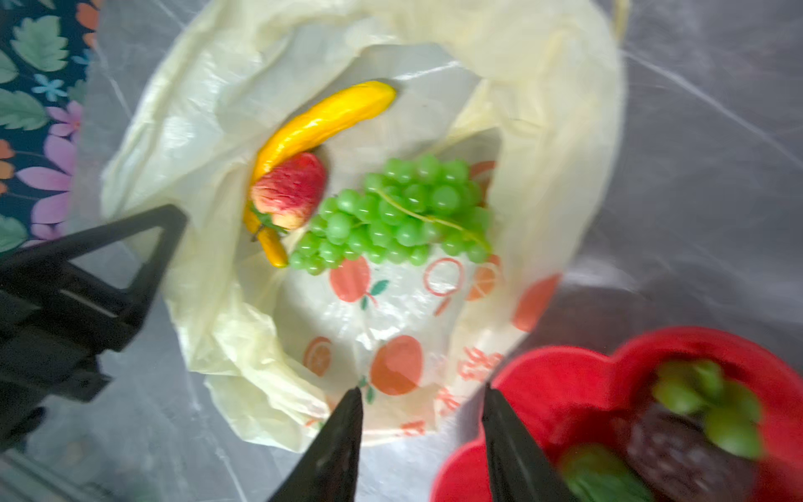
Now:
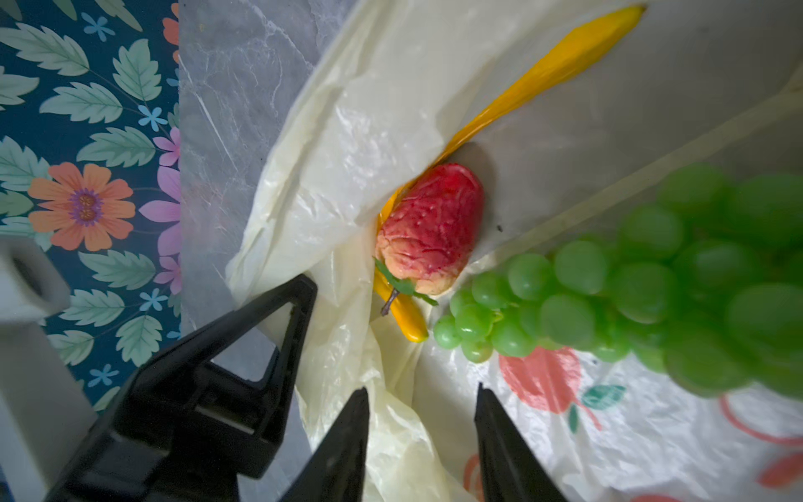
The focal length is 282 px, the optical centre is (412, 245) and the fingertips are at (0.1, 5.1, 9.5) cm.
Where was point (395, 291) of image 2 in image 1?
[261, 224]
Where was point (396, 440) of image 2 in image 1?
[250, 327]
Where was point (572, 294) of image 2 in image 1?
[341, 212]
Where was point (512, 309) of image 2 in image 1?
[324, 230]
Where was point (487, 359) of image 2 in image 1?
[321, 274]
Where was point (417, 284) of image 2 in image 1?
[273, 217]
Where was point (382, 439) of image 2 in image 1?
[238, 325]
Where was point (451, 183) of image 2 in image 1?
[302, 162]
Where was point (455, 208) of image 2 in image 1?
[303, 176]
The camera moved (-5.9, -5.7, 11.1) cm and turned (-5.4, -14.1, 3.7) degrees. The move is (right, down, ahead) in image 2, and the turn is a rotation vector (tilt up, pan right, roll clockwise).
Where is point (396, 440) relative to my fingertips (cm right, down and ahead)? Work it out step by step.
Same point in image 1: (250, 327)
Lens distortion: small
Corrected for the turn = (250, 327) rotated by (5.4, 14.1, -3.7) degrees = (339, 299)
Parallax in y = 299 - 440 = -141 px
Pixels from centre = 299 - 245 = 54 px
Depth = (focal length * move down - pixels from centre * move ahead) / parallax = (282 * (-5.7) - 54 * 11.1) / (-141) = (-1607.4 - 599.4) / (-141) = -2206.8 / (-141) = 15.7 cm
Right of the camera ~ -0.9 cm
Down from the camera ~ 10.2 cm
Offset = (right, down, depth) - fingertips = (-0.9, 10.2, 15.7) - (0.1, 5.1, 9.5) = (-1.0, 5.1, 6.2) cm
Is that point where the fingertips would close? no
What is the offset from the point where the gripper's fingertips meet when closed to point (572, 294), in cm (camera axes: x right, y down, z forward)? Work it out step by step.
Same point in image 1: (341, 212)
Lens distortion: small
Corrected for the turn = (341, 212) rotated by (5.4, 14.1, -3.7) degrees = (409, 188)
Parallax in x = 409 - 572 = -163 px
Pixels from centre = 409 - 412 = -3 px
Depth = (focal length * move right - pixels from centre * move ahead) / parallax = (282 * (-5.9) - (-3) * 11.1) / (-163) = (-1663.8 - (-33.3)) / (-163) = -1630.5 / (-163) = 10.0 cm
Right of the camera = (x - centre x) * depth / focal length = (572 - 412) * 10.0 / 282 = 5.7 cm
Down from the camera = (y - centre y) * depth / focal length = (294 - 245) * 10.0 / 282 = 1.7 cm
Offset = (right, down, depth) - fingertips = (5.7, 1.7, 10.0) - (0.1, 5.1, 9.5) = (5.6, -3.4, 0.5) cm
Is that point where the fingertips would close? no
